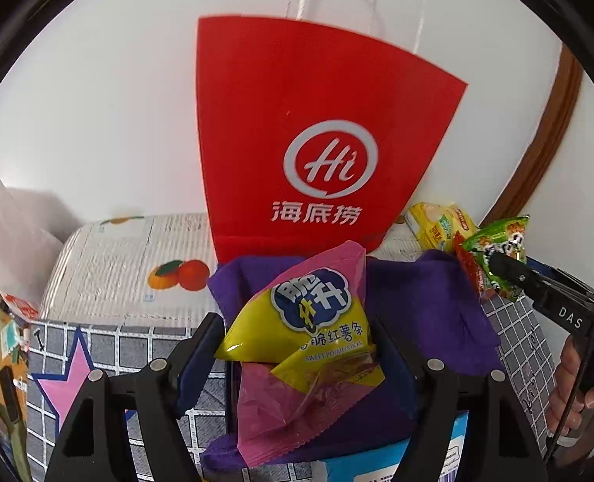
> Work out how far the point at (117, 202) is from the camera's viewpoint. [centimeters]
30.0
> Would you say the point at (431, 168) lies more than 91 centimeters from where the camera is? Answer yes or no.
No
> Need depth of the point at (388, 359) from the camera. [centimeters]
8.4
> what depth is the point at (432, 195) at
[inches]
16.9
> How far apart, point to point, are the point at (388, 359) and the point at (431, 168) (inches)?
15.9
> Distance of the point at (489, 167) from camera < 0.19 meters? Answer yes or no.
No
